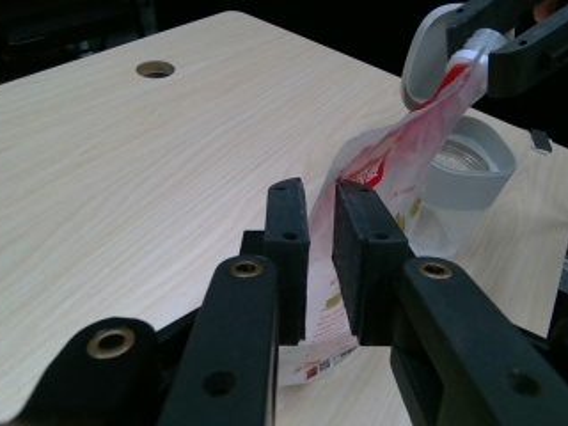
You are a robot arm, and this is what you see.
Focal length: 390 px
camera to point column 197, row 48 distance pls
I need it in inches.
22.3

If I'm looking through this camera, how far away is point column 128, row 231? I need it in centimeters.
32.3

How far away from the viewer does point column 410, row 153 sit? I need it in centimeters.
14.2

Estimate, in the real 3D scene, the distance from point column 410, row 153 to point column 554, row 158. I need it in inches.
17.5

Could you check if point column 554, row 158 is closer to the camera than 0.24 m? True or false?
false

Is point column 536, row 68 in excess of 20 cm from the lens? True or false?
false

